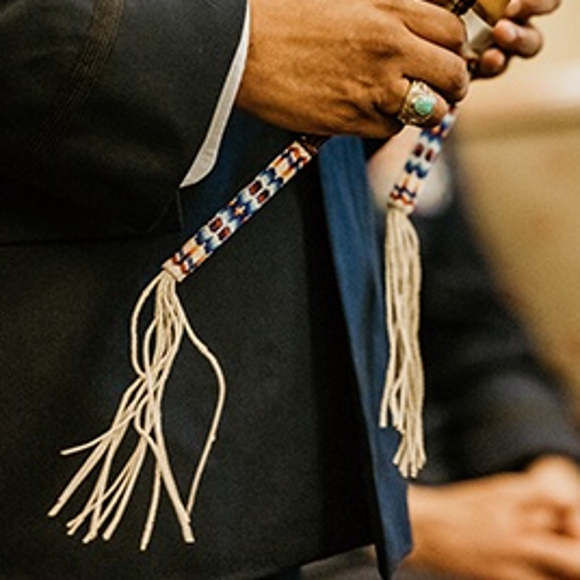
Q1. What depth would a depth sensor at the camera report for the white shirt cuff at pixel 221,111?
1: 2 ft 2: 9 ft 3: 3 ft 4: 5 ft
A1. 4

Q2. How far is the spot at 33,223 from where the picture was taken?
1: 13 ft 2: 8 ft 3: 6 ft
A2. 3

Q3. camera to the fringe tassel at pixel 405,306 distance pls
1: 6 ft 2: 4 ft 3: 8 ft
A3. 1

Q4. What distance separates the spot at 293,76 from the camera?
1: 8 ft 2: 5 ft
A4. 2

